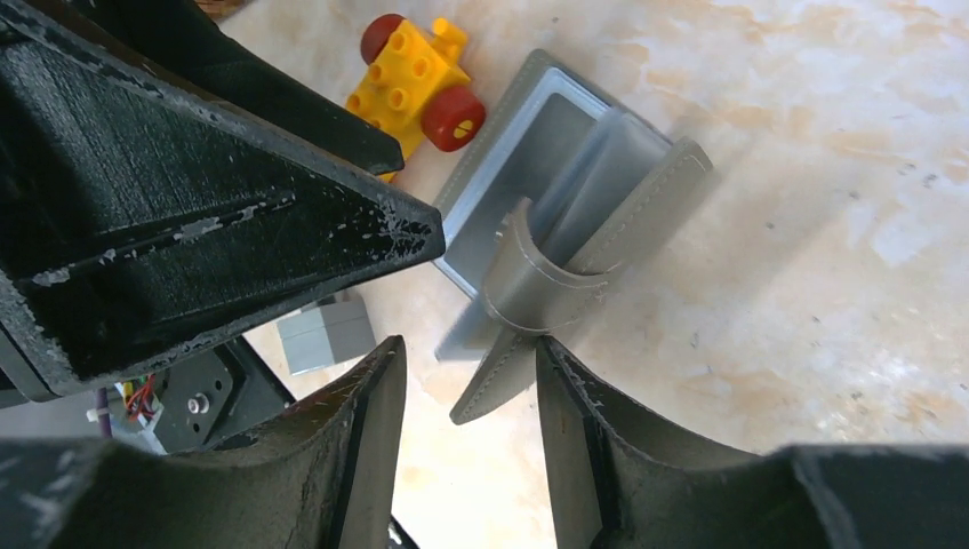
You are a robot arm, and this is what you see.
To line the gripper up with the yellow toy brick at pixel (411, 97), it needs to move 2.6 cm to the left.
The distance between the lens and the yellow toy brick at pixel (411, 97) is 20.4 cm.
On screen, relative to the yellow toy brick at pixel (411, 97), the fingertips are lower.
